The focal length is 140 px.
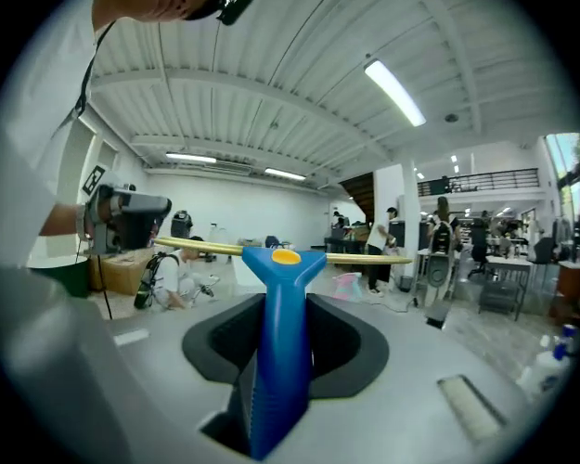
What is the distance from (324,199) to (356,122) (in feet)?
12.45

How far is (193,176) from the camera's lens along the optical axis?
12.392ft

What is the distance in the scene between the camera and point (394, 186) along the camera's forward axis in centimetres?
328.2

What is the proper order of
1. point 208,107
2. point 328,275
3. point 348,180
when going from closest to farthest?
point 208,107, point 328,275, point 348,180

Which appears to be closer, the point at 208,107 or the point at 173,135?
the point at 208,107

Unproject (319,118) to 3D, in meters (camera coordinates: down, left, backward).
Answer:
(-1.652, -0.438, -1.675)

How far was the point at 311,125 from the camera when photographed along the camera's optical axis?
6.942 feet

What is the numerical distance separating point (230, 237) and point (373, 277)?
413.4 cm

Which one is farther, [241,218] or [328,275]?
[241,218]

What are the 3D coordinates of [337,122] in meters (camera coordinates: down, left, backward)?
(-1.690, -0.742, -1.780)

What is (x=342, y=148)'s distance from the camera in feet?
8.97

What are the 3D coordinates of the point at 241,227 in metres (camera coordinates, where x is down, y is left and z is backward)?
(-0.136, 1.615, -4.540)

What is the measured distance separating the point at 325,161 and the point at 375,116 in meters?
1.93

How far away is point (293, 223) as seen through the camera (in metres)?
5.21

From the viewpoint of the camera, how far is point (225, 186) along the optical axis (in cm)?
421.1

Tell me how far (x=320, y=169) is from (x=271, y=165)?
144.0 centimetres

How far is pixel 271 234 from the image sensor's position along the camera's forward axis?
16.198 ft

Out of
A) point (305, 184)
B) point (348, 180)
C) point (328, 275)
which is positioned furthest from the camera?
point (305, 184)

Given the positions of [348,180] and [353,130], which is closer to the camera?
[353,130]

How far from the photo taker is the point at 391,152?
2.42 metres

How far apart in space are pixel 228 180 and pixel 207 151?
1.31 metres

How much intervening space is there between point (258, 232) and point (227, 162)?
95.48 inches

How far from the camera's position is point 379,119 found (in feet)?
5.39
